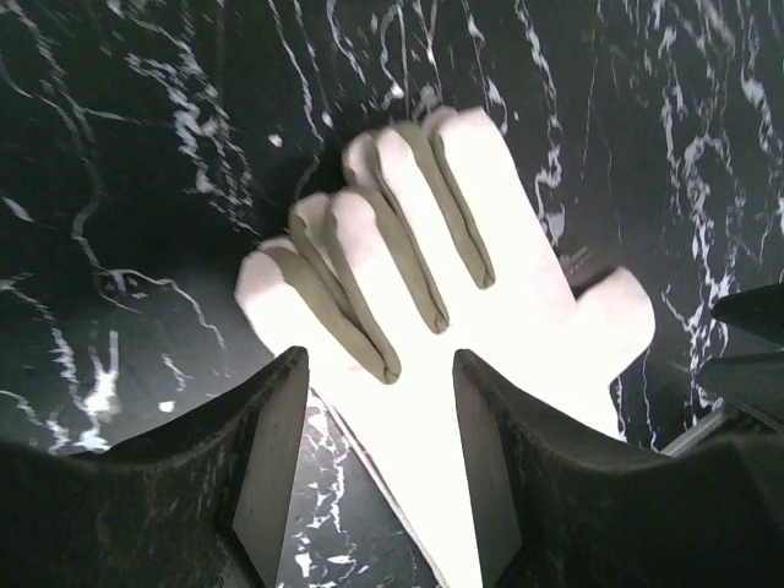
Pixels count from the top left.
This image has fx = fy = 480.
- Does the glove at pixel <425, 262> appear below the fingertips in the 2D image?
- No.
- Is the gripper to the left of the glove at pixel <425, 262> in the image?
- yes
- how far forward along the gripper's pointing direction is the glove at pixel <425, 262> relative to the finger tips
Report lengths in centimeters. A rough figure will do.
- Close to 7 cm.
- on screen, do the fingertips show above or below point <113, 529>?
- In the shot, the fingertips are above point <113, 529>.
